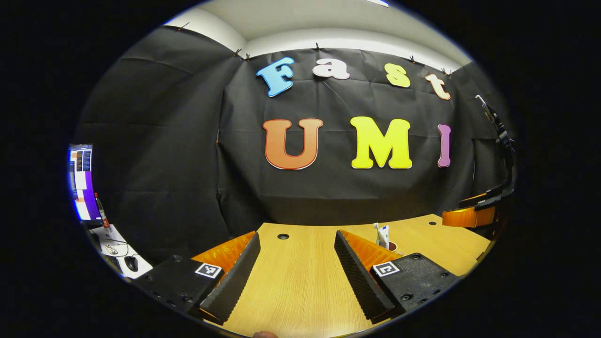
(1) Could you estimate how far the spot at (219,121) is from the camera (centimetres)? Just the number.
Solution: 73.5
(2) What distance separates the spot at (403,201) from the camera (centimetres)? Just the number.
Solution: 69.0
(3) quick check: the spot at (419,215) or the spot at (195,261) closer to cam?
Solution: spot at (195,261)
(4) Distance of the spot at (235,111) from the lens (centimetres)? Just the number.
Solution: 73.0
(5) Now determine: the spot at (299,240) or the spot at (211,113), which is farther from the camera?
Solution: spot at (211,113)
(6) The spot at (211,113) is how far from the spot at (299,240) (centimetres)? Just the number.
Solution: 87.1
